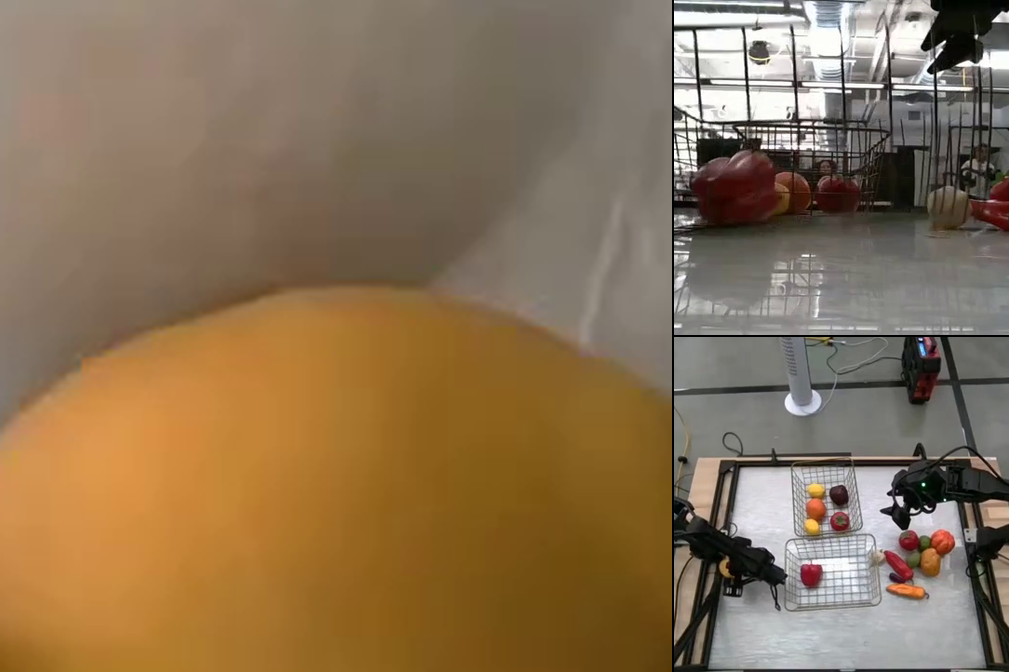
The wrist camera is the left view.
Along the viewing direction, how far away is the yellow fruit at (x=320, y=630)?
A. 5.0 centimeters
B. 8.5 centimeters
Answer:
B
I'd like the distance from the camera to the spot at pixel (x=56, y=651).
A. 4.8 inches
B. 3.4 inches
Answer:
B
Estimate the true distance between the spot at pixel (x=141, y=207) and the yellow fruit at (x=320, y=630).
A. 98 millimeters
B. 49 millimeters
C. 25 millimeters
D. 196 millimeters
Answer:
B
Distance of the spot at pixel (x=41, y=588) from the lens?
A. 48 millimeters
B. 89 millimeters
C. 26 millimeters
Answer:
B
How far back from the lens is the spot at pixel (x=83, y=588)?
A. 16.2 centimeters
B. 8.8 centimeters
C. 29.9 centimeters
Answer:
B
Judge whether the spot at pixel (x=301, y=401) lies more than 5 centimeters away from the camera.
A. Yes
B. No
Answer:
A
